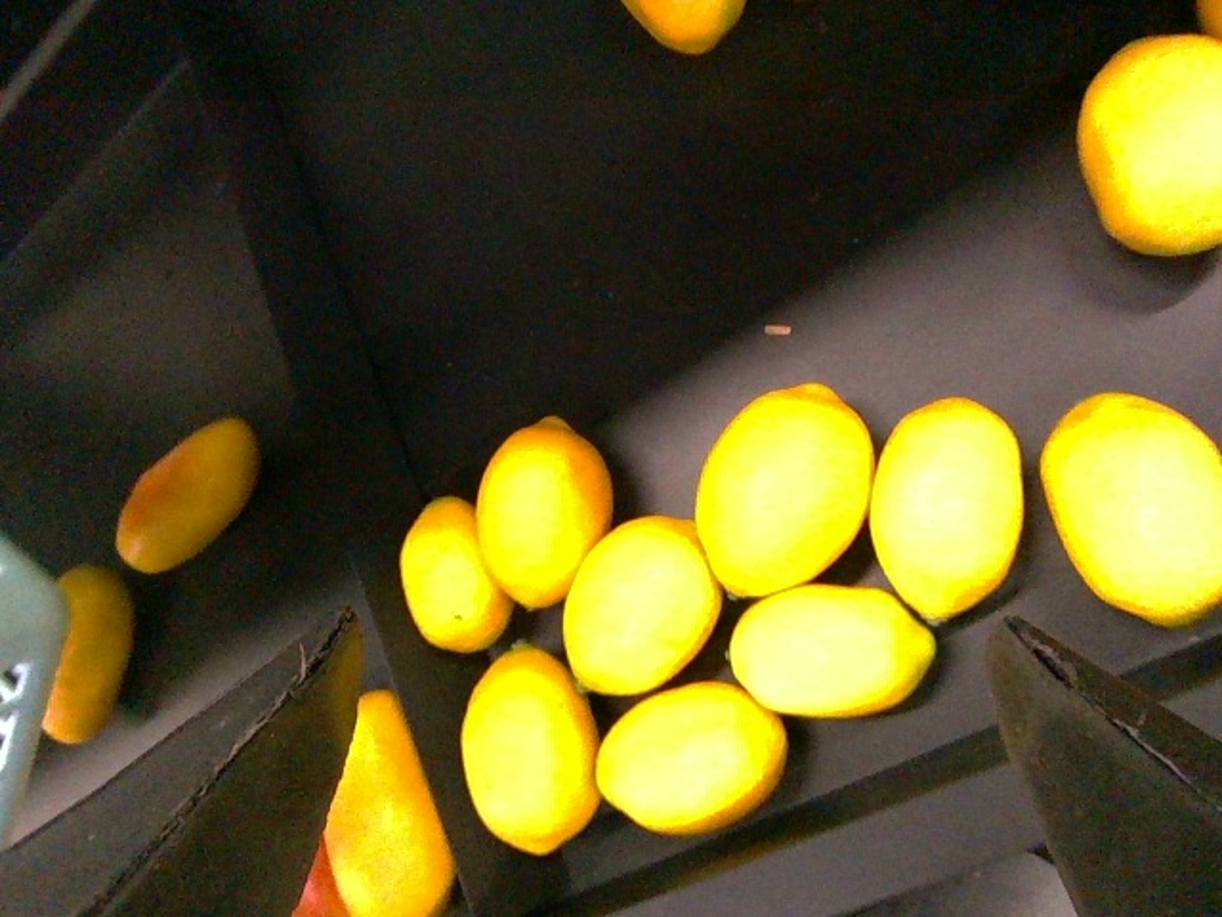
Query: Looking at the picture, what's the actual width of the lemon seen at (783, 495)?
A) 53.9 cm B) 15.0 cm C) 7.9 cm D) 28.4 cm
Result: C) 7.9 cm
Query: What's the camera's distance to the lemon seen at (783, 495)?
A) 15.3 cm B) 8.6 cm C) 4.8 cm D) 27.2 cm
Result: D) 27.2 cm
